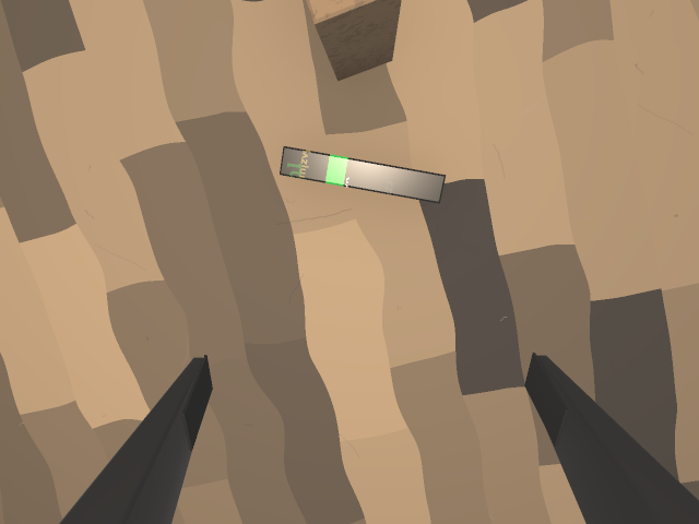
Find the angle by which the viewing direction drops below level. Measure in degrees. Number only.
79

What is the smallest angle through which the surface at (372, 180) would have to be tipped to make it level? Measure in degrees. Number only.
0

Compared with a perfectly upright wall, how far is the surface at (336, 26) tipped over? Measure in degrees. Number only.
0

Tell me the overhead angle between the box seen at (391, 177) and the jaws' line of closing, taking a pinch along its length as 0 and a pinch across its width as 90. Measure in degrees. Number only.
10

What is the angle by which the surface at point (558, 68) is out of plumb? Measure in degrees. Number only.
90

